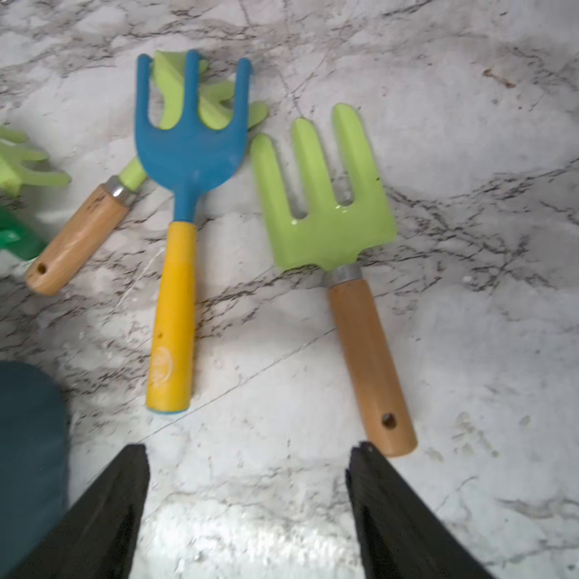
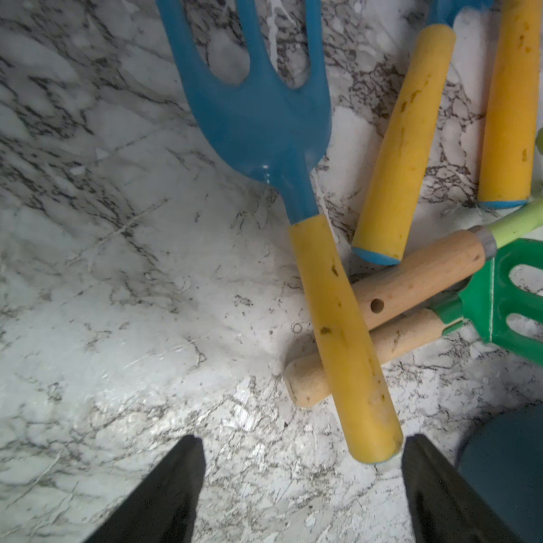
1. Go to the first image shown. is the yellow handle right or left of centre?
Left.
